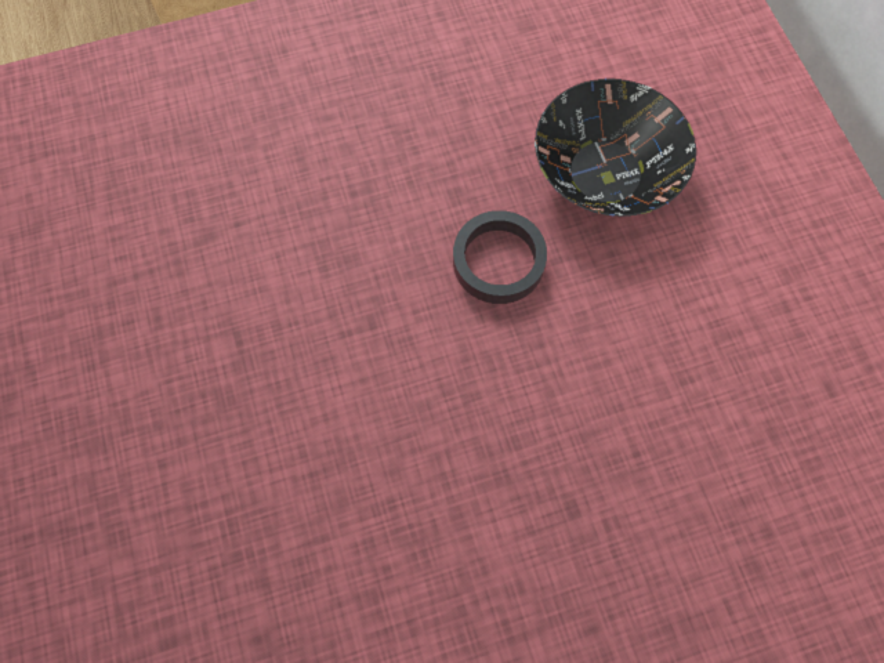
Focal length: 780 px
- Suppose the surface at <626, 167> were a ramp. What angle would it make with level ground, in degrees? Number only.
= 0
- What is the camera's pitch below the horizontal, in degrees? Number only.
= 70
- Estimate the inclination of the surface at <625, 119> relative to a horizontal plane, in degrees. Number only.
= 48
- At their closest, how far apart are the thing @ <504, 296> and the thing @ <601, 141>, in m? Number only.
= 0.043
